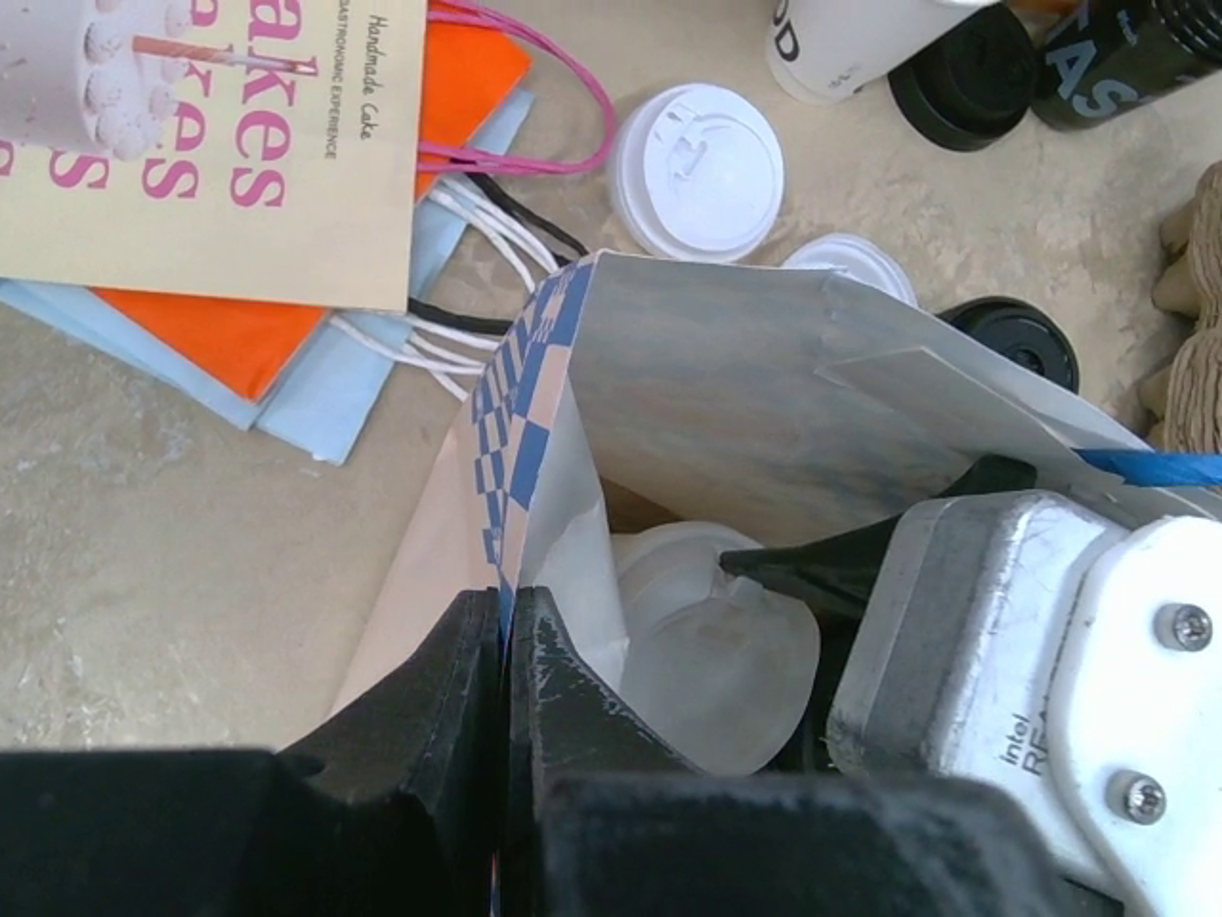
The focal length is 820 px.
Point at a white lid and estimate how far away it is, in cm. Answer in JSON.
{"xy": [697, 163], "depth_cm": 39.8}
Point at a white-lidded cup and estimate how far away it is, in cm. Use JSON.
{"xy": [856, 56], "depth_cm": 40.4}
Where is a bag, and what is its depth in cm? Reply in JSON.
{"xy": [755, 390], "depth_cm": 18.2}
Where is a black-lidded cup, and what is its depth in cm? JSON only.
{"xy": [1131, 48], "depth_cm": 42.4}
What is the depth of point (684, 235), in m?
0.40
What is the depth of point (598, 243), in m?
0.41
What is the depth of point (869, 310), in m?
0.14
